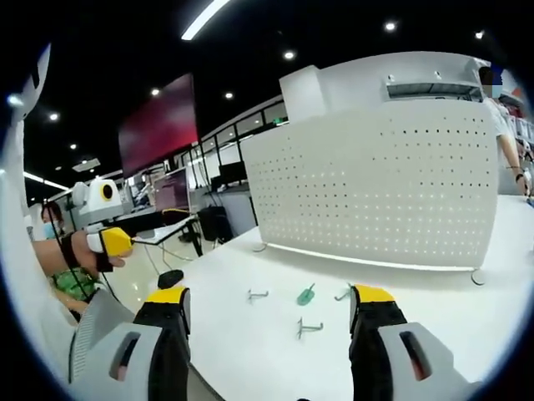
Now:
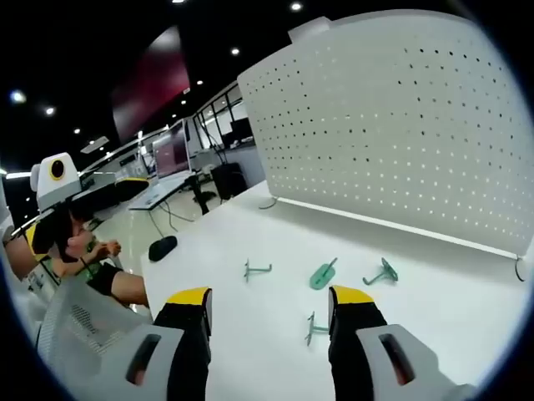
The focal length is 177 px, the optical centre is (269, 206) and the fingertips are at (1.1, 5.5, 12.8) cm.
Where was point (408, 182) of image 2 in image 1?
[381, 231]
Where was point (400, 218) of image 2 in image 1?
[371, 256]
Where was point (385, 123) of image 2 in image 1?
[364, 188]
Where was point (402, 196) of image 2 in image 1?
[375, 241]
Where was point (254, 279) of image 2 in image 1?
[256, 301]
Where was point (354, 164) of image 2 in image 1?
[336, 219]
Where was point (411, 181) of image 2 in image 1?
[384, 230]
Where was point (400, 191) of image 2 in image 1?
[374, 238]
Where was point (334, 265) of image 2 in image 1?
[313, 289]
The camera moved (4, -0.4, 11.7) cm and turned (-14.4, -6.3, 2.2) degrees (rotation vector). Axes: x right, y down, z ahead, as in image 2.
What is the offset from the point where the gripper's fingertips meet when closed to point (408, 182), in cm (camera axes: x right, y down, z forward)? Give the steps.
Match in image 1: (381, 231)
Lens distortion: too large to triangulate
Depth ≈ 22.1 cm
Right of the camera ≈ 22.7 cm
Down from the camera ≈ -3.9 cm
Offset = (right, down, depth) - fingertips = (22.7, -3.9, 22.1) - (1.1, 5.5, 12.8) = (21.6, -9.4, 9.3) cm
If I closed now, would that point be between the fingertips? no
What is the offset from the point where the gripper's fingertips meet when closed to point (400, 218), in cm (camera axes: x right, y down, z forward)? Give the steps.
Match in image 1: (371, 256)
Lens distortion: too large to triangulate
Depth ≈ 25.9 cm
Right of the camera ≈ 24.2 cm
Down from the camera ≈ 2.2 cm
Offset = (right, down, depth) - fingertips = (24.2, 2.2, 25.9) - (1.1, 5.5, 12.8) = (23.1, -3.3, 13.1) cm
If I closed now, would that point be between the fingertips? no
